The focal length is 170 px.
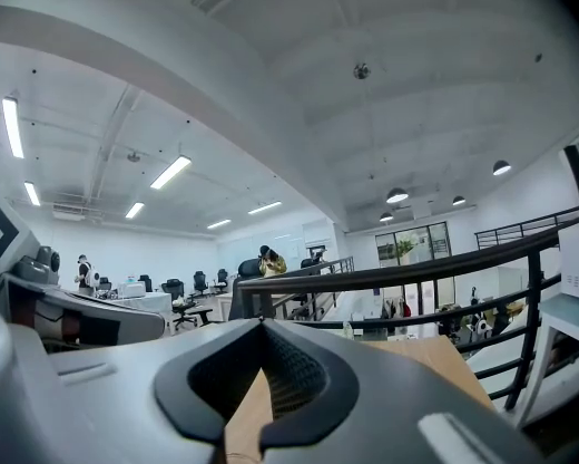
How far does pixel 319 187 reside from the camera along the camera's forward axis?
122.59 inches

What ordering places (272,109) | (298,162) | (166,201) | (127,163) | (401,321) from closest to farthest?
(401,321) → (272,109) → (298,162) → (127,163) → (166,201)

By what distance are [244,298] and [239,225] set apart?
572.6cm

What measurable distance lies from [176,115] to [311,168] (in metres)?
2.499

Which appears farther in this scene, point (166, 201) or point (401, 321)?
point (166, 201)

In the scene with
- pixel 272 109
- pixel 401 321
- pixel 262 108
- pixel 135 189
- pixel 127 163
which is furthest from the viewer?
pixel 135 189

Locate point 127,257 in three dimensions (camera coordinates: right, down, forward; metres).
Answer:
(-5.333, 0.784, 4.017)

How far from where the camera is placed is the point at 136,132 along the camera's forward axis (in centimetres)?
206.4

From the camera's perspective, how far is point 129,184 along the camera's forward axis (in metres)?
3.342

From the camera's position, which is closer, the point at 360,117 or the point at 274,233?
the point at 360,117

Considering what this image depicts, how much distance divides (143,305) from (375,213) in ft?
24.823

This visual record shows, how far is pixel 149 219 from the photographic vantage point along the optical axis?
481.8 centimetres

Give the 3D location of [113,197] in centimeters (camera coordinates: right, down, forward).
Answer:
(-544.2, -117.3, 352.9)

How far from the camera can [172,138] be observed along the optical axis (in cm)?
259.3

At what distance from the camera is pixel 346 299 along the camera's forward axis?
380.3cm

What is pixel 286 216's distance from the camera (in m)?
6.094

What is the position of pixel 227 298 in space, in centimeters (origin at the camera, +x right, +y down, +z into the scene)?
(-78.3, 85.7, 196.2)

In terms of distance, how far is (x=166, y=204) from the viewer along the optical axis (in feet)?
16.372

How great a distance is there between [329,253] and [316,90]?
445.7 cm

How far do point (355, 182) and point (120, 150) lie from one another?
256.98 inches

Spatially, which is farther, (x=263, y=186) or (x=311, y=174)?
(x=263, y=186)

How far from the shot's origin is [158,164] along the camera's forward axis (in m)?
3.124

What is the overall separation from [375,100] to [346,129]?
2.817 ft
